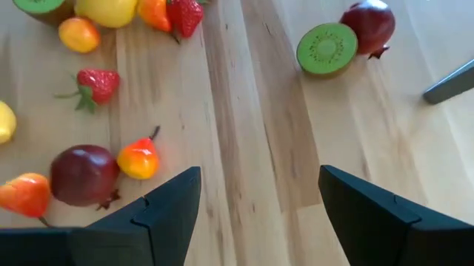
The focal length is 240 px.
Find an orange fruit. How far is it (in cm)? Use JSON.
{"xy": [79, 36], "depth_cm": 21.4}
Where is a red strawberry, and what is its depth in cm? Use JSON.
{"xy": [98, 81], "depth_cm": 20.3}
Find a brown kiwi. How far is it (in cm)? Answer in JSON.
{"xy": [52, 11], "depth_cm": 21.0}
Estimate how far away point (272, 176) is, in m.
0.214
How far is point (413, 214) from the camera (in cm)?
6.2
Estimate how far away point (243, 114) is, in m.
0.226
